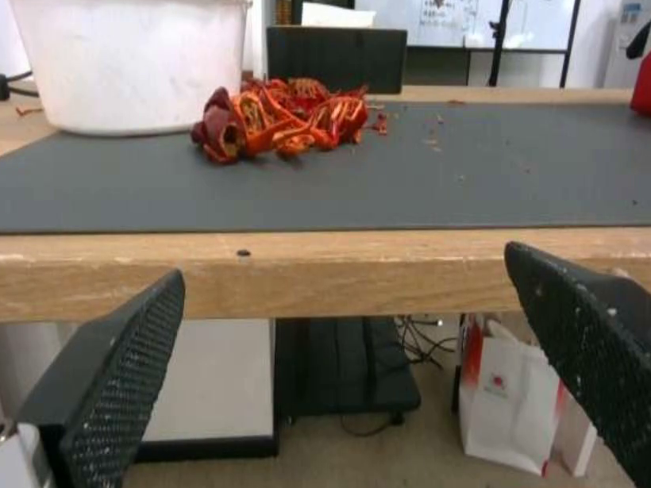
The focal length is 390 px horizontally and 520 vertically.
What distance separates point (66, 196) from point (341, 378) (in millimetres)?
1064

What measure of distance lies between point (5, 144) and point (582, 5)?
3338 mm

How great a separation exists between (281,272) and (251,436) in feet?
3.220

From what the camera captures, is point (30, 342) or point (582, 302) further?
point (30, 342)

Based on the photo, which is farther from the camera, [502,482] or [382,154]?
[502,482]

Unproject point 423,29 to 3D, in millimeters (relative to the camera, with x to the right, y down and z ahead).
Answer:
(610, -1002, 2401)

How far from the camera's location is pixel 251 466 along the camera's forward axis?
1.033 m

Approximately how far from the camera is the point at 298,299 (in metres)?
0.166

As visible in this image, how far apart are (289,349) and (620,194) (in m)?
1.125

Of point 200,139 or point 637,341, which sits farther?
point 200,139

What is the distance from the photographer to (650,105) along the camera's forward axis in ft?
1.661

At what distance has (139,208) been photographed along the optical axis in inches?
7.76

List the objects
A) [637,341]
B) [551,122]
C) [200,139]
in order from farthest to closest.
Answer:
[551,122], [200,139], [637,341]

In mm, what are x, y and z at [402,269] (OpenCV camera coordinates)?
(33, 8, 168)

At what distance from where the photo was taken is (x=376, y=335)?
139.2 centimetres

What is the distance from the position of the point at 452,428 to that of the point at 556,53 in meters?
2.267

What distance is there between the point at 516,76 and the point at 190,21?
9.663 ft

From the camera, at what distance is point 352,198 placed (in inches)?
8.62

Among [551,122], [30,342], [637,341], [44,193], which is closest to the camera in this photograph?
[637,341]

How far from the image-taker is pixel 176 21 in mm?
306

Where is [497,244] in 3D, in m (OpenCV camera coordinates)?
(0.079, 0.000, 0.181)

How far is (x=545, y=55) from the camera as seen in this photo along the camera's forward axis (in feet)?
8.955

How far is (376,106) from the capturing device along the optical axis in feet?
1.685
